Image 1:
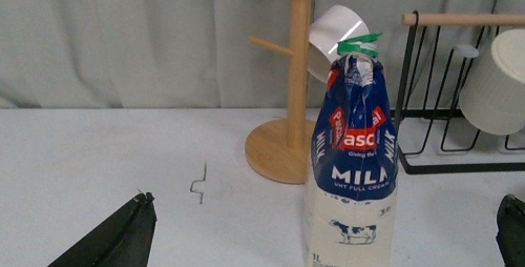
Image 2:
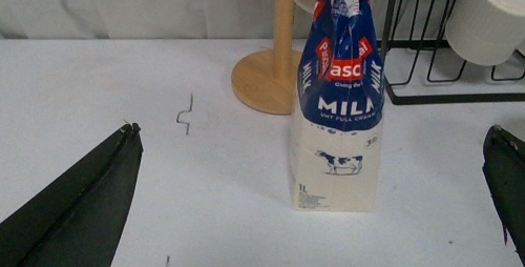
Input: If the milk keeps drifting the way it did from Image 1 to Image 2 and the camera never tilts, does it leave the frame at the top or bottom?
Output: Top.
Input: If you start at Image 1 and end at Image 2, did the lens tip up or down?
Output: Down.
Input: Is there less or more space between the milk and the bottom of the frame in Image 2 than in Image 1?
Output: More.
